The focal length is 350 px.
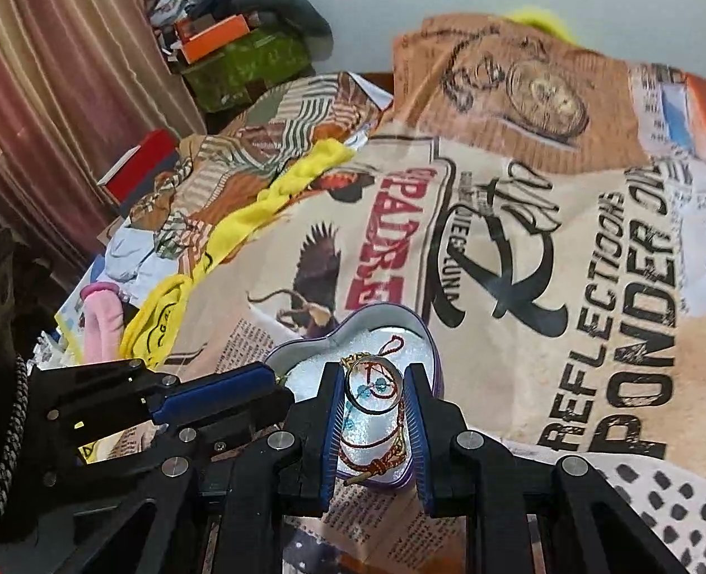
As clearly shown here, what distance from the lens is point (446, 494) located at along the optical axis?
0.213 feet

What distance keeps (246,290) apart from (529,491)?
225mm

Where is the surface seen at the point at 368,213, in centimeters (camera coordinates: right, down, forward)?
(1.2, -5.6, 26.0)

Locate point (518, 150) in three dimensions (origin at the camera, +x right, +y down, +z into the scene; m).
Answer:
(0.198, -0.165, 0.361)

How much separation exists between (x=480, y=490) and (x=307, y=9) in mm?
1623

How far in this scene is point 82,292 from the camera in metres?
0.543

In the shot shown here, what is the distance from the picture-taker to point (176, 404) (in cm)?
12.6

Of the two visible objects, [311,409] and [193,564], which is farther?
[311,409]

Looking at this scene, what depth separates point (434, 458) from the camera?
0.074 metres

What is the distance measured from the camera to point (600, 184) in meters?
0.254

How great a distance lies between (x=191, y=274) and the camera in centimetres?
56.5

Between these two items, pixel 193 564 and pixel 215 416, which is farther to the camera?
pixel 215 416

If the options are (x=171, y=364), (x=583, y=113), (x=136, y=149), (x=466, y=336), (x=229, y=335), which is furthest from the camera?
(x=136, y=149)

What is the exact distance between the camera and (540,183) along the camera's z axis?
301 mm

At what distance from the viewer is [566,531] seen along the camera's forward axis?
47 mm

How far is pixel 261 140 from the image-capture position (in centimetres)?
84.8

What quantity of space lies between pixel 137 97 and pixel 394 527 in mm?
1829

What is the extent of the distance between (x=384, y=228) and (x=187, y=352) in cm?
19.9

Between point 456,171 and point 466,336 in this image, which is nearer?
point 466,336

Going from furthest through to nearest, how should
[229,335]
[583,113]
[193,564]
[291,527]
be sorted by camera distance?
[583,113]
[229,335]
[291,527]
[193,564]

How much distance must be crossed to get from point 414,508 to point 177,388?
0.421 feet

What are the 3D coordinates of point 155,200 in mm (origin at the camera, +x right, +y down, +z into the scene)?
(-485, -210, 730)

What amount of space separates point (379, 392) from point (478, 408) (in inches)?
2.20
